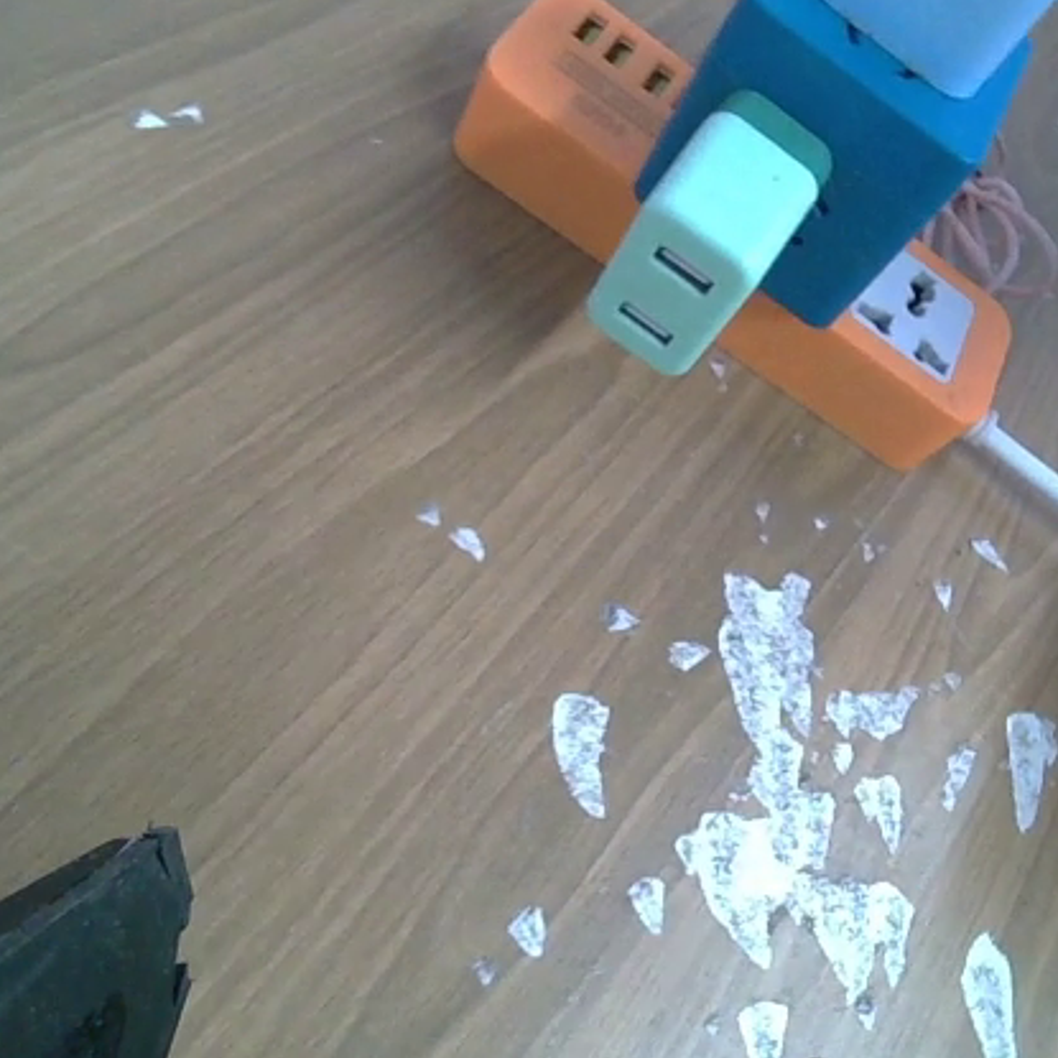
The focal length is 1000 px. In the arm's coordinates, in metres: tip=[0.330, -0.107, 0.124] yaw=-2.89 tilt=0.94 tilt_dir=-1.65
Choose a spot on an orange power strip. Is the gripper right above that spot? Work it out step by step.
Orange power strip: at (569, 108)
Where the gripper would land: (403, 945)
Error right in the image ~ 0.018 m
Error up in the image ~ 0.191 m
Image right, in the arm's axes = (cos(yaw), sin(yaw)) = (cos(-2.89), sin(-2.89)) = (-0.969, -0.249)
Image up, in the arm's axes = (-sin(yaw), cos(yaw)) = (0.249, -0.969)
Move = error right * image right + error up * image up = 0.018 * (-0.969, -0.249) + 0.191 * (0.249, -0.969) = (0.030, -0.190) m
Target = tip + move = (0.330, -0.107) + (0.030, -0.190) = (0.360, -0.297) m
Distance to move = sqrt(0.030**2 + (-0.190)**2) = 0.192 m
Lined up (within 0.02 m)? 0.192 >= 0.02, so no
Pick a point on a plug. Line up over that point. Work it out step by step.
Plug: at (745, 182)
Where the gripper would land: (403, 945)
Error right in the image ~ 0.038 m
Error up in the image ~ 0.132 m
Image right, in the arm's axes = (cos(yaw), sin(yaw)) = (cos(-2.89), sin(-2.89)) = (-0.969, -0.249)
Image up, in the arm's axes = (-sin(yaw), cos(yaw)) = (0.249, -0.969)
Move = error right * image right + error up * image up = 0.038 * (-0.969, -0.249) + 0.132 * (0.249, -0.969) = (-0.004, -0.137) m
Target = tip + move = (0.330, -0.107) + (-0.004, -0.137) = (0.326, -0.244) m
Distance to move = sqrt((-0.004)**2 + (-0.137)**2) = 0.137 m
Lined up already (within 0.02 m)? 0.137 >= 0.02, so no
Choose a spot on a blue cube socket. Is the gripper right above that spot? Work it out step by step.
Blue cube socket: at (903, 138)
Where the gripper would land: (403, 945)
Error right in the image ~ 0.069 m
Error up in the image ~ 0.147 m
Image right, in the arm's axes = (cos(yaw), sin(yaw)) = (cos(-2.89), sin(-2.89)) = (-0.969, -0.249)
Image up, in the arm's axes = (-sin(yaw), cos(yaw)) = (0.249, -0.969)
Move = error right * image right + error up * image up = 0.069 * (-0.969, -0.249) + 0.147 * (0.249, -0.969) = (-0.030, -0.160) m
Target = tip + move = (0.330, -0.107) + (-0.030, -0.160) = (0.300, -0.267) m
Distance to move = sqrt((-0.030)**2 + (-0.160)**2) = 0.163 m
Lined up (within 0.02 m)? 0.163 >= 0.02, so no
